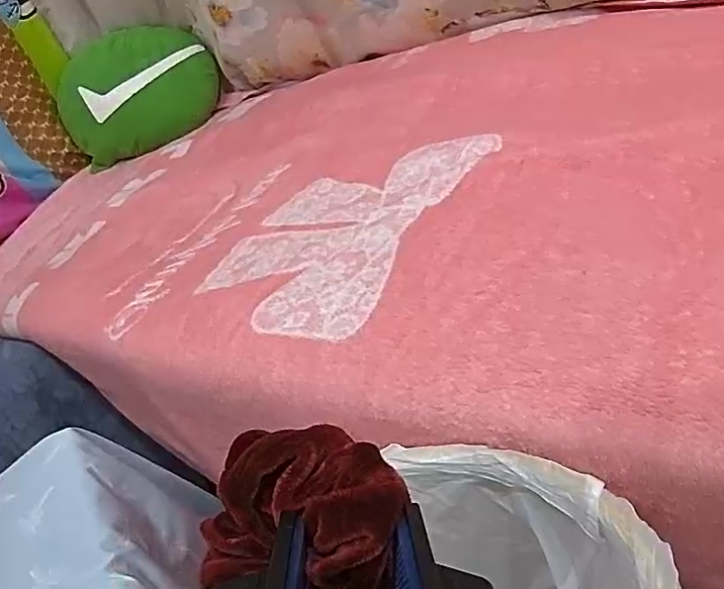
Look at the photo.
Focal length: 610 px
How far off is the dark red velvet scrunchie seen at (312, 501) from whoever took this picture? -> 11.8 centimetres
How far off is the spot at (483, 441) from whoever took this picture? -> 31.0 centimetres
How far off is the spot at (561, 388) from whoever took this picture? -> 29.4 centimetres
How far off is the spot at (340, 548) from whoever took this picture? -> 11.2 centimetres
How far off is the spot at (93, 21) from whoever took this picture? -> 117.4 centimetres
How far off is the spot at (604, 222) from whoever took this picture? -> 38.2 centimetres
